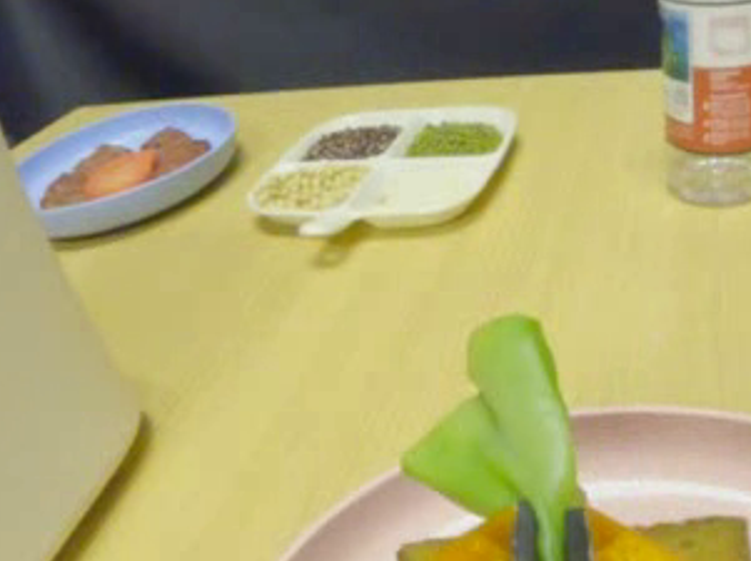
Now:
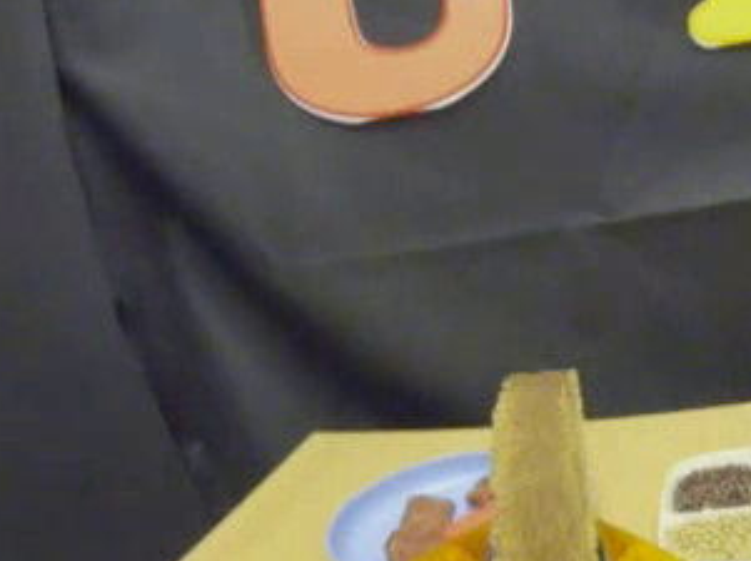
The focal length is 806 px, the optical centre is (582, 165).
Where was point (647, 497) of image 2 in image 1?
[280, 147]
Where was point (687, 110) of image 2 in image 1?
out of view
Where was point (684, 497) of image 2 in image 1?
[314, 150]
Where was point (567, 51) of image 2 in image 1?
out of view
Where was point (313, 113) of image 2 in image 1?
out of view
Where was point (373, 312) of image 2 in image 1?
out of view
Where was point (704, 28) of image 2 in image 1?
out of view
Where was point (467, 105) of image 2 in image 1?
out of view
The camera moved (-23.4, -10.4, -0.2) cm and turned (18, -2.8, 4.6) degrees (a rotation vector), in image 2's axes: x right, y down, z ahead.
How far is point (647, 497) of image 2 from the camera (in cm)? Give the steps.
In image 1: (280, 147)
Lens distortion: too large to triangulate
Estimated depth: about 57.0 cm
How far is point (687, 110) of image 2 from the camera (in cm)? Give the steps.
In image 1: out of view, so can't triangulate
Estimated depth: about 79.7 cm
